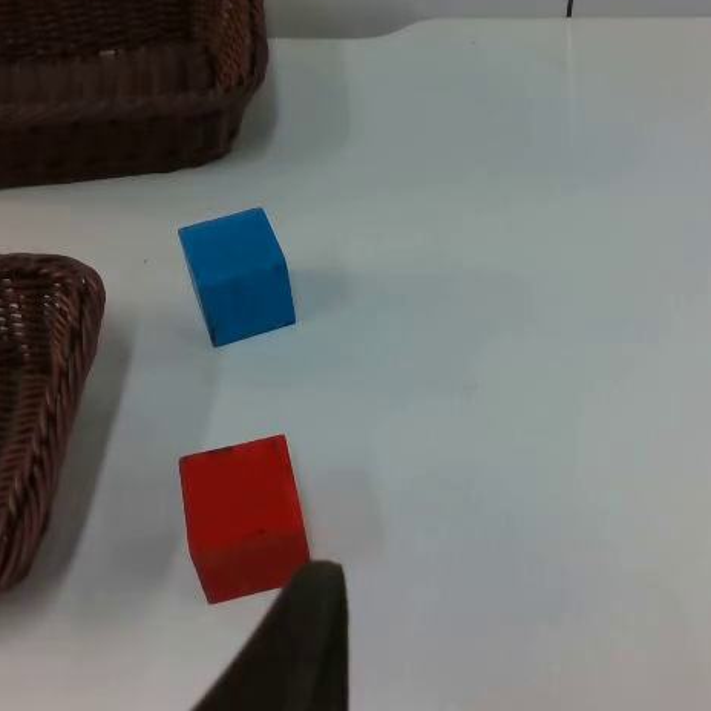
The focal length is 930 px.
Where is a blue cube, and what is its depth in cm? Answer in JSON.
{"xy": [238, 265], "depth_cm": 48.4}
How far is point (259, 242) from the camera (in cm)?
49.5
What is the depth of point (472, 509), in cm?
44.4
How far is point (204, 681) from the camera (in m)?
0.40
